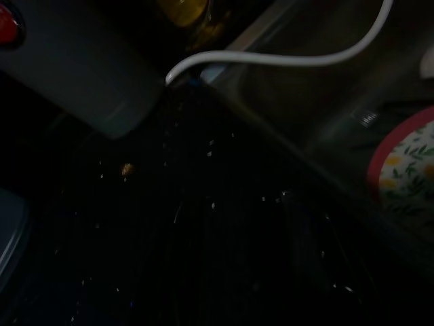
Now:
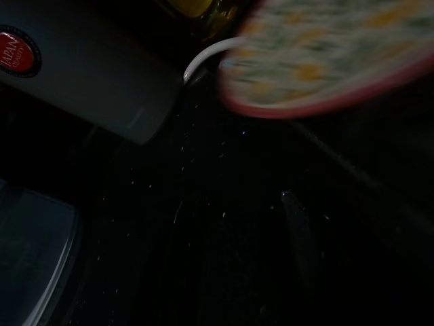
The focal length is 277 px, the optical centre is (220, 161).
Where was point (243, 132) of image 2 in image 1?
[232, 135]
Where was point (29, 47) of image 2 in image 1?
[15, 23]
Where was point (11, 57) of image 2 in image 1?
out of view
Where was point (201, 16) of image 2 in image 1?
[188, 26]
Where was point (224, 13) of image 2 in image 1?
[211, 28]
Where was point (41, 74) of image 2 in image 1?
[22, 50]
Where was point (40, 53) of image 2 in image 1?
[25, 29]
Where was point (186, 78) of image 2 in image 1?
[168, 80]
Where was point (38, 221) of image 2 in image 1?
out of view
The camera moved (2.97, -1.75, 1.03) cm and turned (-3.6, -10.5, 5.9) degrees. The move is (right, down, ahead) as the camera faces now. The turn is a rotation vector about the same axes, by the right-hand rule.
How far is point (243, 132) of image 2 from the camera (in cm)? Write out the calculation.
Match in image 1: (232, 135)
Lens distortion: small
Without the rotation = (232, 135) rotated by (3.6, 10.5, -5.9) degrees = (280, 113)
Shift in x = 280 - 243 = 37 px
Pixels from centre = 280 - 220 = 60 px
Depth = (focal length * move right - pixels from centre * move ahead) / shift = (277 * 2.97 - 60 * 1.03) / 37 = (822.69 - 61.8) / 37 = 760.89 / 37 = 20.6 cm
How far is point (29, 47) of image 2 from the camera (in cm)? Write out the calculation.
Match in image 1: (15, 23)
Lens distortion: small
Without the rotation = (15, 23) rotated by (3.6, 10.5, -5.9) degrees = (68, 35)
Shift in x = 68 - 29 = 39 px
Pixels from centre = 68 - 220 = -152 px
Depth = (focal length * move right - pixels from centre * move ahead) / shift = (277 * 2.97 - (-152) * 1.03) / 39 = (822.69 - (-156.56)) / 39 = 979.25 / 39 = 25.1 cm
